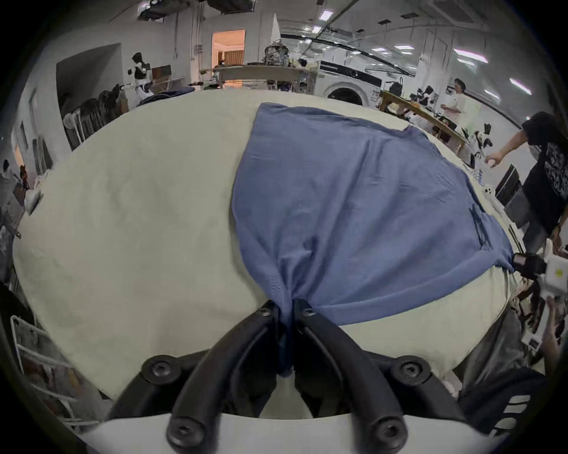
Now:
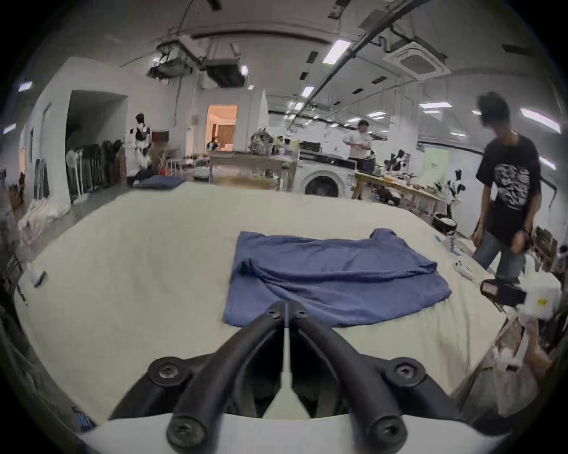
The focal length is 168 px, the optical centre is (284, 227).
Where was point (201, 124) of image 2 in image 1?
[206, 52]
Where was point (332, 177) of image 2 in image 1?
[356, 90]
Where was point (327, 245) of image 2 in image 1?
[358, 122]
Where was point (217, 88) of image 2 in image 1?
[221, 15]
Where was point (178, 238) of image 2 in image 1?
[189, 114]
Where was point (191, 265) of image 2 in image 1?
[203, 125]
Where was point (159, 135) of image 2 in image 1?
[160, 70]
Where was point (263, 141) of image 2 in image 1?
[278, 52]
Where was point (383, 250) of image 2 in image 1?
[415, 144]
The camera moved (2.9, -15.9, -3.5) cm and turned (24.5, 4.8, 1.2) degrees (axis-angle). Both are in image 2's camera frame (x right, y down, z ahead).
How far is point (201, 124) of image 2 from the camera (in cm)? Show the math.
Match in image 1: (206, 52)
Lens distortion: too large to triangulate
Estimated depth ≈ 498.8 cm
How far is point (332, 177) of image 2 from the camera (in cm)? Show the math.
Match in image 1: (356, 90)
Lens distortion: too large to triangulate
Estimated depth ≈ 153.5 cm
